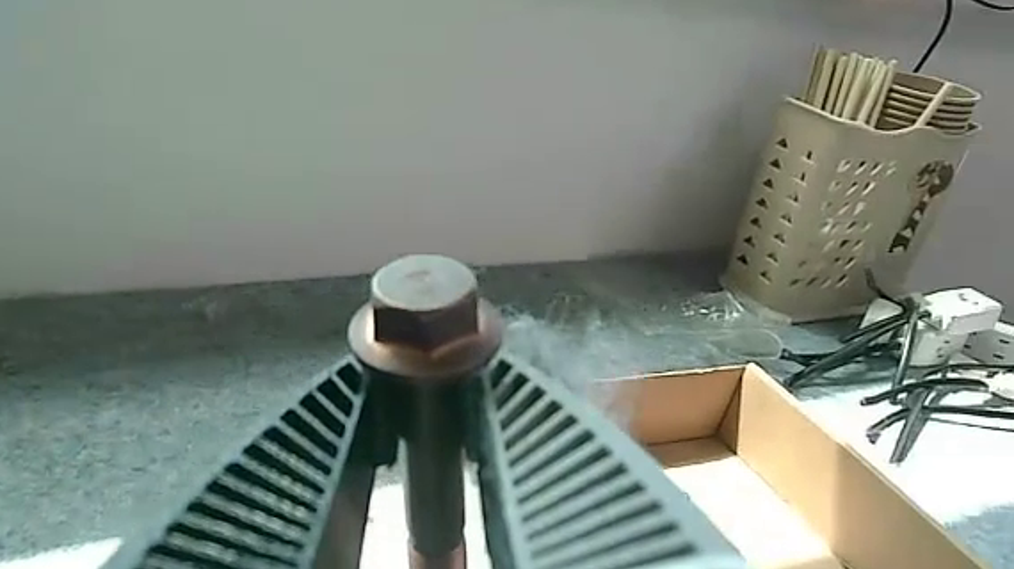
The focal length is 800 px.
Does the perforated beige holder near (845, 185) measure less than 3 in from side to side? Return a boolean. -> false
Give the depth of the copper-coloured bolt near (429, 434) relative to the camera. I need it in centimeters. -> 11 cm
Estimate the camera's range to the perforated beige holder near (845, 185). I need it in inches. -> 21 in
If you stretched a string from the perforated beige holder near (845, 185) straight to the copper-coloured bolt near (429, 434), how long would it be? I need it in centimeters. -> 51 cm
